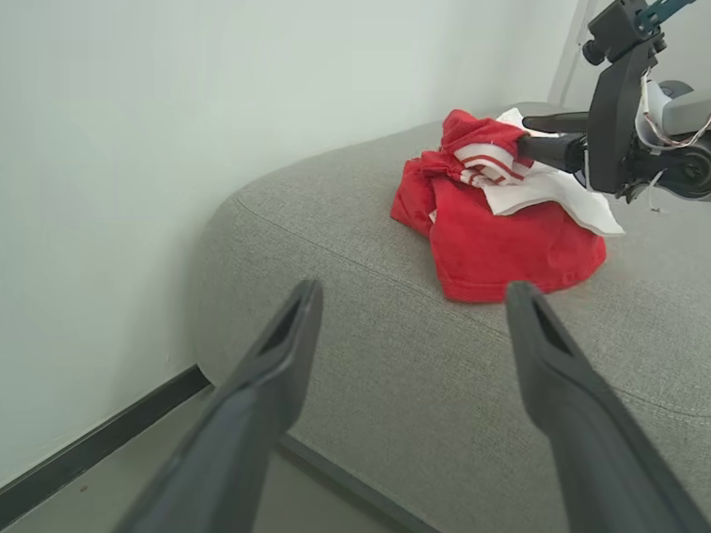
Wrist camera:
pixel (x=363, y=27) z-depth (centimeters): 63.2
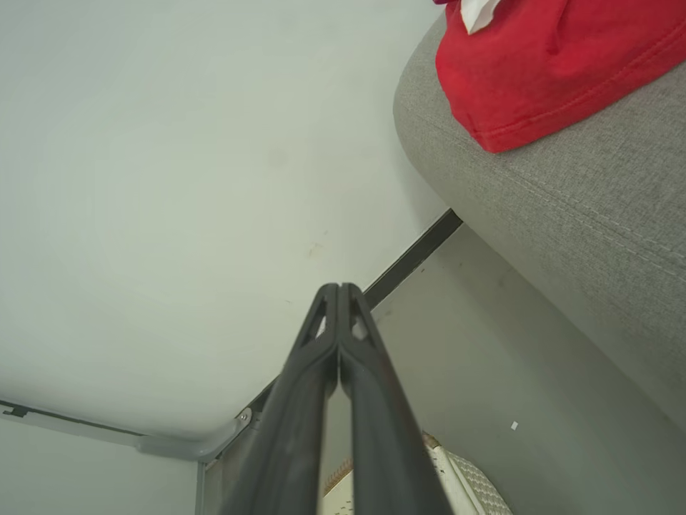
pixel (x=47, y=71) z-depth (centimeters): 44.0
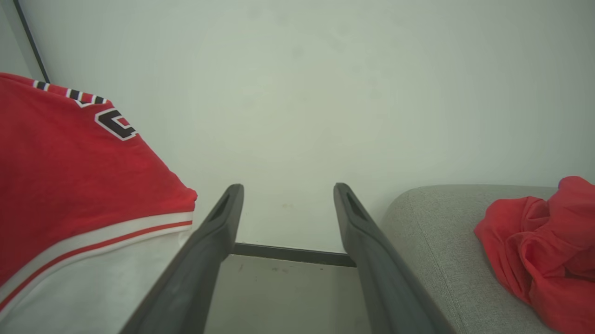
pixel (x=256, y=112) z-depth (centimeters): 52.0
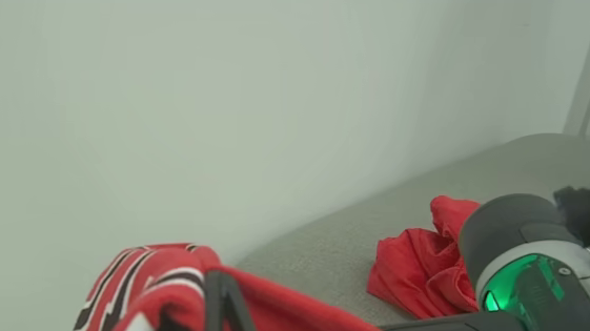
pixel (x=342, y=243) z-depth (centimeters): 66.8
